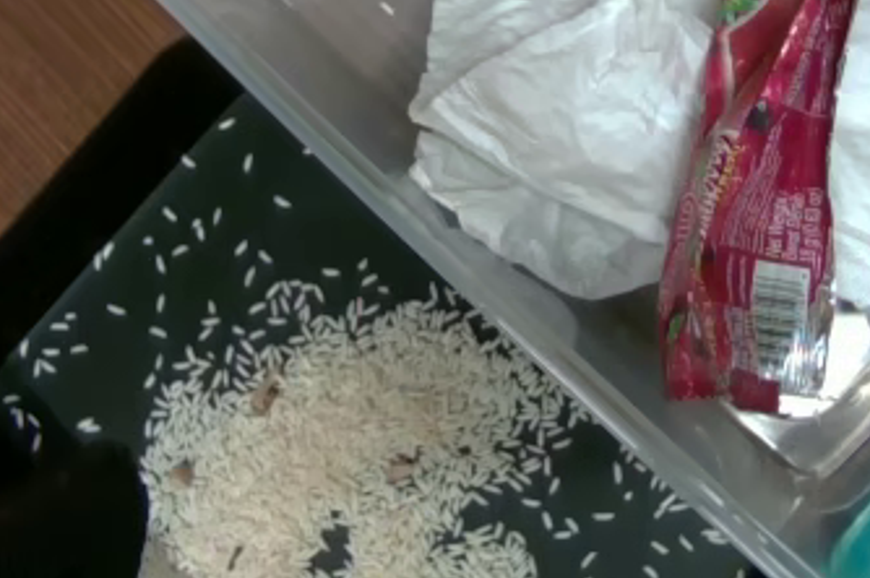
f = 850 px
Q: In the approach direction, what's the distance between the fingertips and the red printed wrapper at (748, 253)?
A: 13.7 cm
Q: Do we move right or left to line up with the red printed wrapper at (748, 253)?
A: right
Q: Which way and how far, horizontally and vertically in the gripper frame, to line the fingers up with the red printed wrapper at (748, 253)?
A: 5.6 cm right / 4.9 cm down
